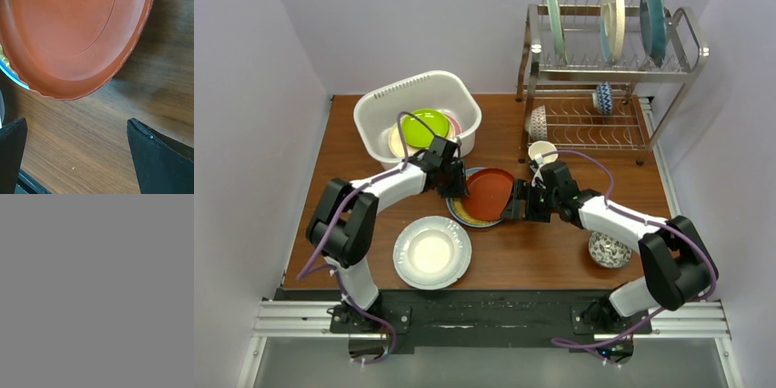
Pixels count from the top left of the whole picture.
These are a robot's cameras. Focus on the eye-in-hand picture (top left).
Check whether the end effector's approach axis comes within 2 inches of the red-brown plate at (63,27). -> Yes.
How far should the end effector advance along its axis to be level with the red-brown plate at (63,27)? -> 3.1 inches.
